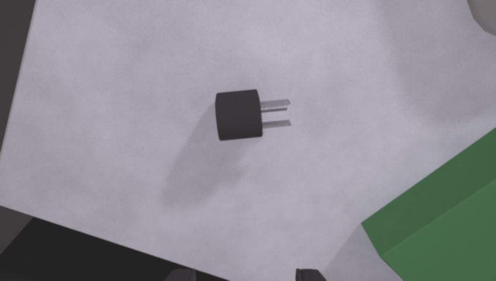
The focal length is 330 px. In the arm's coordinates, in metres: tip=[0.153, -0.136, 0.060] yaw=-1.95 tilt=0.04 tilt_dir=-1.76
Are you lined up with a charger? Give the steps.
Charger: at (245, 114)
Where the gripper would land: (238, 136)
Error right in the picture: about 0.003 m
Error up in the picture: about 0.027 m
Picture right, in the arm's axes = (cos(yaw), sin(yaw)) = (cos(-1.95), sin(-1.95)) = (-0.370, -0.929)
Picture up, in the arm's axes = (-sin(yaw), cos(yaw)) = (0.929, -0.370)
Move = error right * picture right + error up * picture up = 0.003 * (-0.370, -0.929) + 0.027 * (0.929, -0.370) = (0.024, -0.013) m
Goal = tip + move = (0.153, -0.136) + (0.024, -0.013) = (0.177, -0.149) m
Length of the move = sqrt(0.024^2 + (-0.013)^2) = 0.027 m
Lined up (within 0.02 m)? 0.027 >= 0.02, so no
